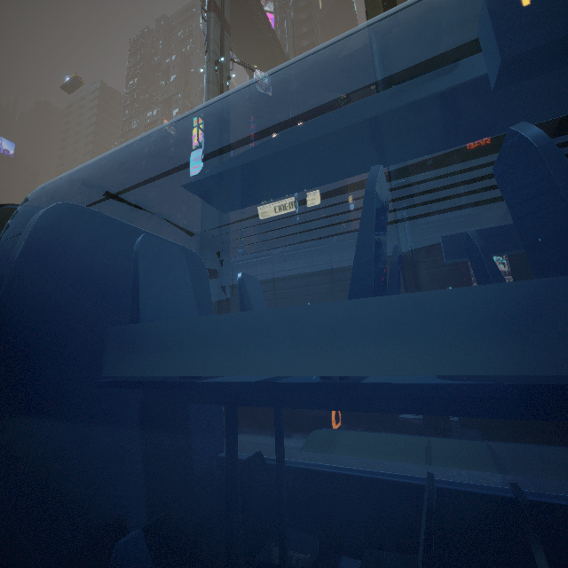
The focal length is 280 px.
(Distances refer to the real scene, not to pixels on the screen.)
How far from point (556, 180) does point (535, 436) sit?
13.5 metres

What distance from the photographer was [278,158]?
226 centimetres

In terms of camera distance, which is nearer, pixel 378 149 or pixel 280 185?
pixel 378 149

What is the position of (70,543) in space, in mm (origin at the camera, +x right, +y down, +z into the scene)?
(-1587, 1930, 2111)

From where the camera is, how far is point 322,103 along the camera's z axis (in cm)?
4612

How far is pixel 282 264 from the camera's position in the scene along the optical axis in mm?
28578

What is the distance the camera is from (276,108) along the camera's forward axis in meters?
45.0

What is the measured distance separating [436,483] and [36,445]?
3.32m

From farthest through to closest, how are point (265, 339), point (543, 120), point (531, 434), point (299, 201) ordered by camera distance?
1. point (299, 201)
2. point (531, 434)
3. point (543, 120)
4. point (265, 339)

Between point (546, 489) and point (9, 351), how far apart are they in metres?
11.0

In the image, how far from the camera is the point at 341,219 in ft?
155

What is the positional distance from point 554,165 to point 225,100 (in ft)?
77.1

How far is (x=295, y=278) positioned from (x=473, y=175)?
23.2 metres

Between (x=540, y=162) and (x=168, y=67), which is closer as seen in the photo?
(x=540, y=162)

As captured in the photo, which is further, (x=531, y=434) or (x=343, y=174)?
(x=531, y=434)

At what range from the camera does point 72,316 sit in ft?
7.64

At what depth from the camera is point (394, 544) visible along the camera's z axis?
2660 millimetres

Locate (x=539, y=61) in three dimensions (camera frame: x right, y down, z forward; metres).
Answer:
(0.74, -0.64, 0.82)

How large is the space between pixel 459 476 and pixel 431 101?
32.2 feet

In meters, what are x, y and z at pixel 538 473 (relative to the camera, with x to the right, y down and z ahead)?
(2.01, 1.50, 2.25)

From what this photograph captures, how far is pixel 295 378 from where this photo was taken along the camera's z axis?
58.9 inches

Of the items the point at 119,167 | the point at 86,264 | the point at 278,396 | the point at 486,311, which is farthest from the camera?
the point at 119,167

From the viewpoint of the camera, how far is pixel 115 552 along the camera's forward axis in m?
1.55
